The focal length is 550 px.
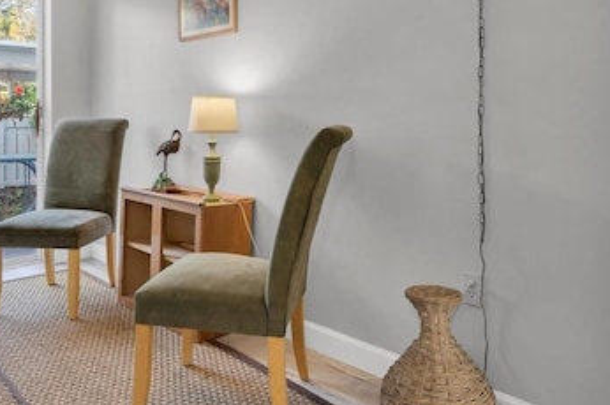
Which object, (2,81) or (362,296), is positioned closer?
(362,296)

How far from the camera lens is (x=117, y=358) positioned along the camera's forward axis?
8.01 ft

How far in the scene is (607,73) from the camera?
164 cm

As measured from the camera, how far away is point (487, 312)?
1.99m

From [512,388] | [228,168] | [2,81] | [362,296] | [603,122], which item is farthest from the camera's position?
[2,81]

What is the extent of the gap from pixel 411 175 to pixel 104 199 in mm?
1930

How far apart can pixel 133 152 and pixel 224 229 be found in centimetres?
137

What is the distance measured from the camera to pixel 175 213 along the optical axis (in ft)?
10.1

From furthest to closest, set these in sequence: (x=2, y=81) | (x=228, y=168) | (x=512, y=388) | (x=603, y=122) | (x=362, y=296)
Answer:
(x=2, y=81) > (x=228, y=168) > (x=362, y=296) > (x=512, y=388) > (x=603, y=122)

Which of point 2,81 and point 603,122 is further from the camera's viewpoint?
point 2,81

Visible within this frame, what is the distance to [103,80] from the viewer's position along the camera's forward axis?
3.85m

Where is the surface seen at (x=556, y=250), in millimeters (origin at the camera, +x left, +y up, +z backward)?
(-799, -147, -1806)

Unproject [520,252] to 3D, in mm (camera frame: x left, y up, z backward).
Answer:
(-716, -160, -1881)

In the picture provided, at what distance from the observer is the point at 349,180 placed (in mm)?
2353

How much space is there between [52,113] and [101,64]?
49cm

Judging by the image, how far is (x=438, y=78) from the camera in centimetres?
202

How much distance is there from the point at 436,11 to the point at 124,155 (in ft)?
8.27

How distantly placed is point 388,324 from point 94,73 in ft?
9.48

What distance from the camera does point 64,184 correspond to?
3288 millimetres

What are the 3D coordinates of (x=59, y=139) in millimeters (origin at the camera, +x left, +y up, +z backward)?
(1529, 394, -3334)

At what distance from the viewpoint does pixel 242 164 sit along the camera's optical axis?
2.85 m

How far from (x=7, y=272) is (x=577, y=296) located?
3375 mm

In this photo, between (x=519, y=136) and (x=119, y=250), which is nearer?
(x=519, y=136)
